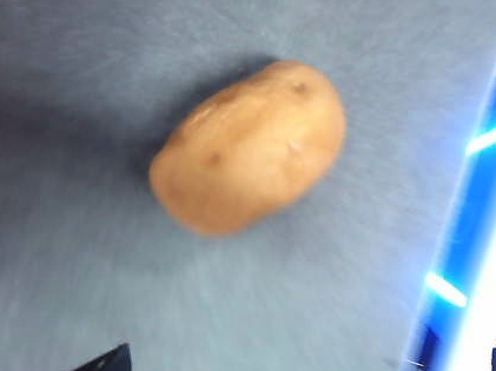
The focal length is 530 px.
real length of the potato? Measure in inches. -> Around 3.7 inches.
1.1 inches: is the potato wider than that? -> Yes.
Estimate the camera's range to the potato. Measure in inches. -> Around 8.9 inches.
